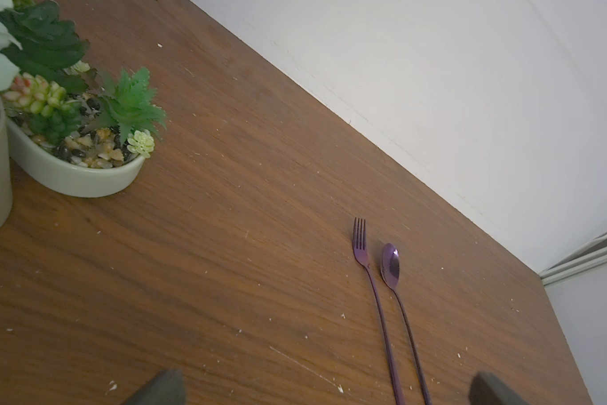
The planters near (81,176) and the violet fork near (361,244), which one is more close to the robot fingers?
Answer:
planters
